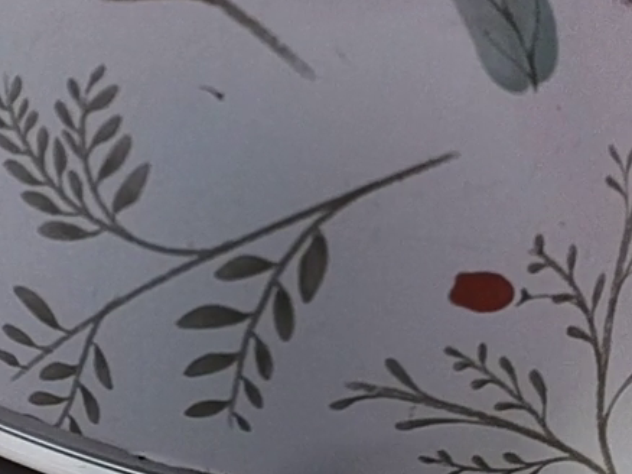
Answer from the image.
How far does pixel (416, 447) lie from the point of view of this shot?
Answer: The camera is 6.5 cm from pixel (416, 447).
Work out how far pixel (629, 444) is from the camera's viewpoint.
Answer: Close to 6.5 cm.
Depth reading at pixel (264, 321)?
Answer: Its depth is about 6.0 cm.
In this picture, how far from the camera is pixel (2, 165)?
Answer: The camera is 5.5 cm from pixel (2, 165).
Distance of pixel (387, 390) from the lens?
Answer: 6.2 cm from the camera.
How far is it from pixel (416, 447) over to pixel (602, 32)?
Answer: They're about 6.1 cm apart.
